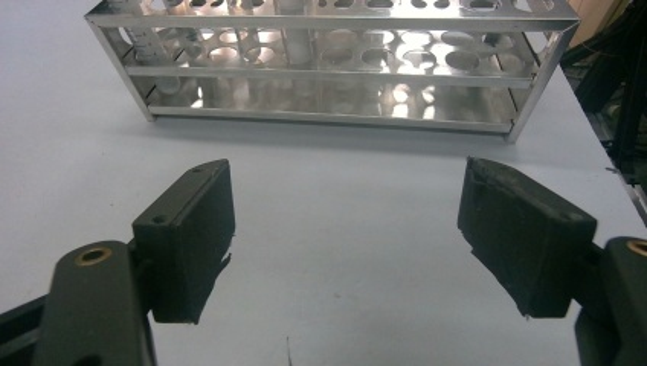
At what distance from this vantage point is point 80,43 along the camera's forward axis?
31.2 cm

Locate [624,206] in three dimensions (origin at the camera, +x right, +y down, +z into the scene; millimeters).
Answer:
(153, 12, 168)

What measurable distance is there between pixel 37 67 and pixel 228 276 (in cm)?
28.2

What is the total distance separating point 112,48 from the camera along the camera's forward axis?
7.40 inches

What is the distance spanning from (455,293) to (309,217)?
78 millimetres

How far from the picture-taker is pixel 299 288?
0.150m

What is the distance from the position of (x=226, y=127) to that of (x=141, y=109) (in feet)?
0.196

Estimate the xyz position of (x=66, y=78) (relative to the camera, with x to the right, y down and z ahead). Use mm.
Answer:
(-213, -87, 273)

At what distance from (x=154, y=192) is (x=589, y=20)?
1.771 meters

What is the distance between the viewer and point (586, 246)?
0.069 metres

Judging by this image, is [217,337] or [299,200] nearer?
[217,337]

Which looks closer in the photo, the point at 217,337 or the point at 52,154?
the point at 217,337

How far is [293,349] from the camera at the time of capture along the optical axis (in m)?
0.133

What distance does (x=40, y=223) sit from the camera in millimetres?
180

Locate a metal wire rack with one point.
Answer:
(336, 64)

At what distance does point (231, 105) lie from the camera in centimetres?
21.3

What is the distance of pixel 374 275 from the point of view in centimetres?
15.2

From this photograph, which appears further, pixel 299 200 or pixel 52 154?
pixel 52 154
